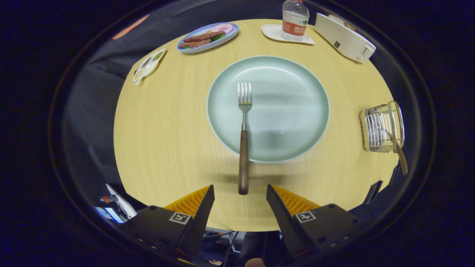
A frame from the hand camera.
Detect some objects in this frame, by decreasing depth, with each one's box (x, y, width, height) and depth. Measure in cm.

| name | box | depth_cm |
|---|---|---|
| fork with wooden handle | [238, 82, 14, 113] | 20.5 |
| light green plate | [207, 56, 123, 107] | 18.8 |

